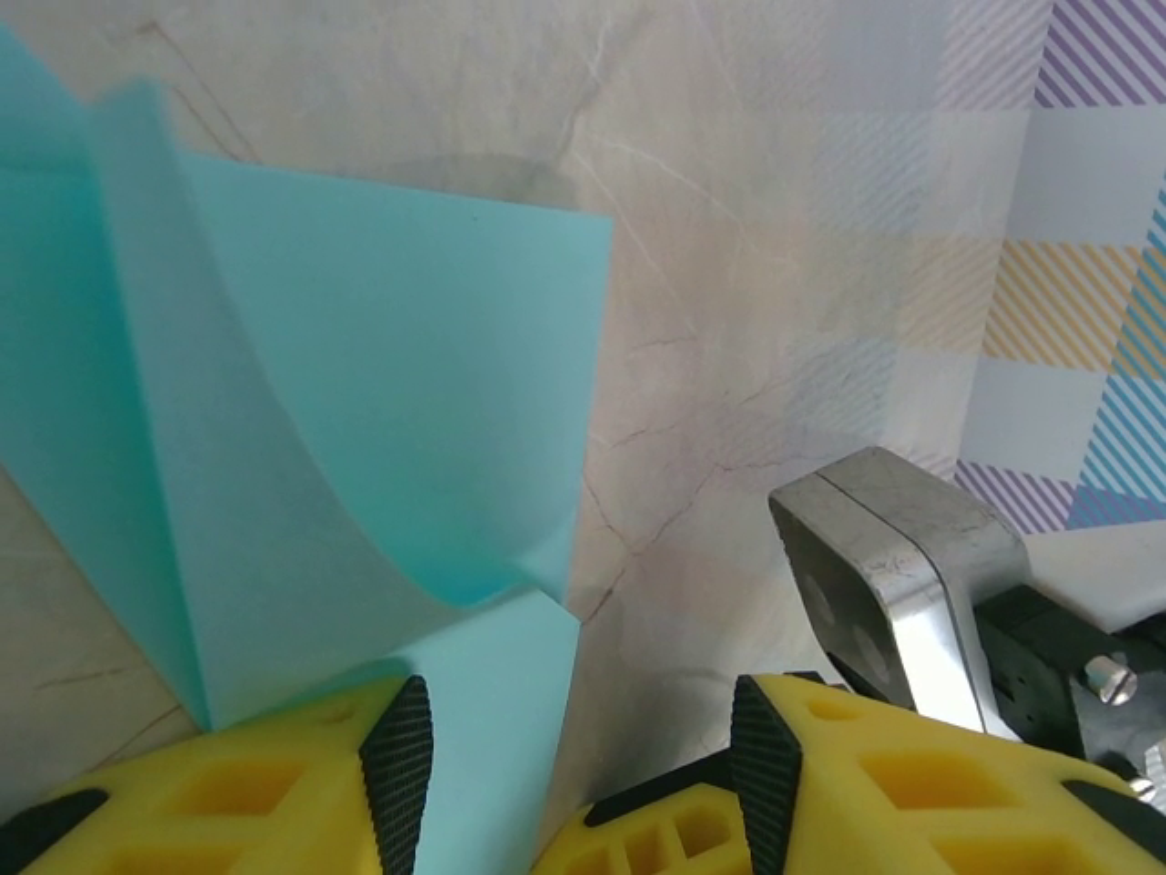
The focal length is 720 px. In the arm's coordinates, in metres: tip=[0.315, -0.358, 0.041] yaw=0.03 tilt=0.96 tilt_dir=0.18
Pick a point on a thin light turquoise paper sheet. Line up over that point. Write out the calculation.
Thin light turquoise paper sheet: at (297, 392)
Spot straight below the gripper: (460, 654)
Offset right in the picture: about -0.020 m
Offset up in the picture: about 0.045 m
Picture right, in the arm's axes = (cos(yaw), sin(yaw)) = (cos(0.03), sin(0.03)) = (1.000, 0.030)
Picture up, in the arm's axes = (-sin(yaw), cos(yaw)) = (-0.030, 1.000)
Move = offset right * picture right + offset up * picture up = -0.020 * (1.000, 0.030) + 0.045 * (-0.030, 1.000) = (-0.021, 0.044) m
Target = tip + move = (0.315, -0.358) + (-0.021, 0.044) = (0.294, -0.314) m
Length of the move = sqrt((-0.021)^2 + 0.044^2) = 0.049 m
Lined up before the move (within 0.02 m)? 0.049 >= 0.02, so no
